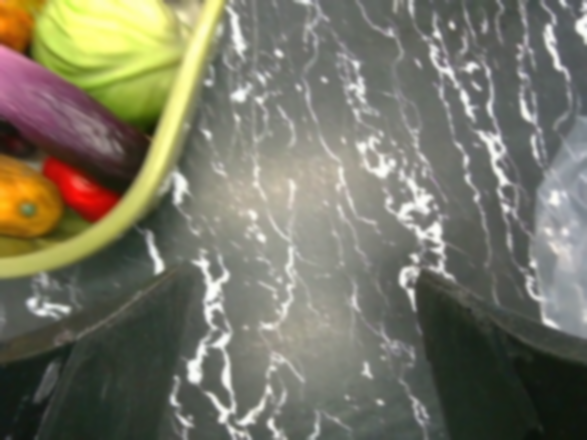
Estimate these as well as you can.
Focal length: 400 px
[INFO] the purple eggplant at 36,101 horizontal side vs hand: left
